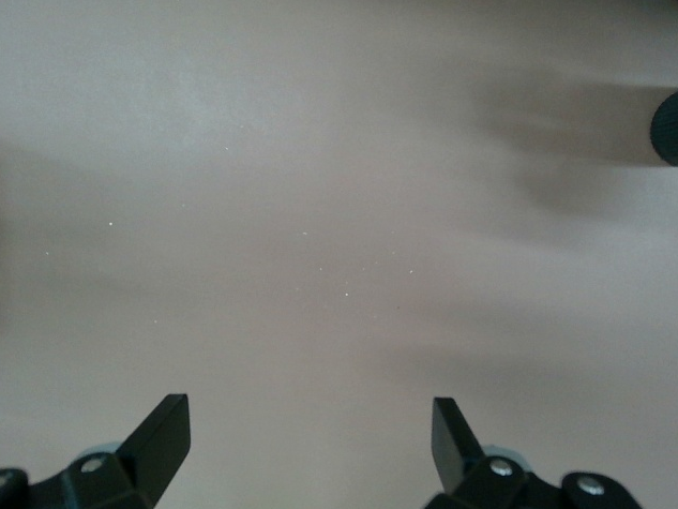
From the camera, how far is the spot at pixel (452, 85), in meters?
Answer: roughly 0.520 m
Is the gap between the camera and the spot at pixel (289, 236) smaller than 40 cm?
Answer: no
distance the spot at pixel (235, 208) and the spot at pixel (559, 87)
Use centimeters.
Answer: roughly 44.3 cm
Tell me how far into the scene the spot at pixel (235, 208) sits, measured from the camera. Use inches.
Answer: roughly 21.9 in
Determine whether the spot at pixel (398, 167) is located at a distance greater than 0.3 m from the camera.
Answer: yes
